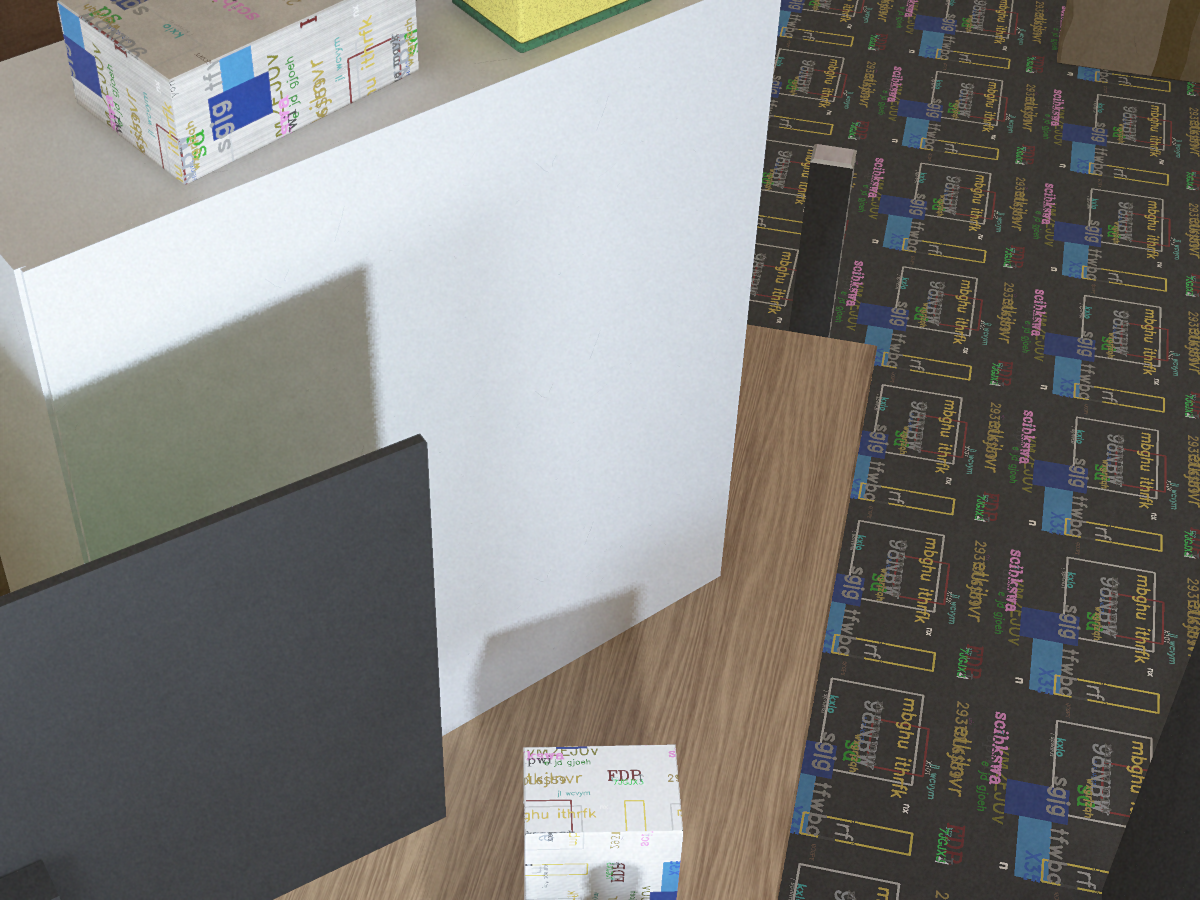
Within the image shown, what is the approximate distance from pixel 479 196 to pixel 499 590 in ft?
1.138

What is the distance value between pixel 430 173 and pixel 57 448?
0.250m

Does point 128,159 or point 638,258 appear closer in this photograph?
point 128,159

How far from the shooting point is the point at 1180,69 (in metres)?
3.422

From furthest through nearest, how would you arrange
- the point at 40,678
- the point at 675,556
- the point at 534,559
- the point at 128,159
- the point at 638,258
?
the point at 675,556 > the point at 534,559 > the point at 638,258 > the point at 128,159 > the point at 40,678

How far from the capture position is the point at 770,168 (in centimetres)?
322.1

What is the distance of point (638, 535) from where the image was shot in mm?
1422

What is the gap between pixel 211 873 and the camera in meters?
1.095

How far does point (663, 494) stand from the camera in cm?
141.1

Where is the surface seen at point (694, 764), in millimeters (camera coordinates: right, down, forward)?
(69, 228, 1403)

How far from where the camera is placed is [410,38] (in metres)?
1.046

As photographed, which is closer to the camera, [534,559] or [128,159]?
[128,159]

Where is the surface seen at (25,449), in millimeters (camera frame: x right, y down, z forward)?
(-321, 0, 1079)

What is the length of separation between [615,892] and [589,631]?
0.943 feet

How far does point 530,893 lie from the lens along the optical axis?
1204mm

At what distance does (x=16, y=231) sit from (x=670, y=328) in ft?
1.571

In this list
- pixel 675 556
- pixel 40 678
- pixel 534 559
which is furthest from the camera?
pixel 675 556

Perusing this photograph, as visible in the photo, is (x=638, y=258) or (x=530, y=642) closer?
(x=638, y=258)

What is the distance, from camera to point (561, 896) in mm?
1208

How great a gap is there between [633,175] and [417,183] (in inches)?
6.55

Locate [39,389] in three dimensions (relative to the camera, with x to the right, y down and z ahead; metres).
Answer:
(-0.288, -0.031, 0.993)

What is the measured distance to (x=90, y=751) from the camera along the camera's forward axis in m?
0.974

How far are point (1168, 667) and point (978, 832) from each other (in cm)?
38.0
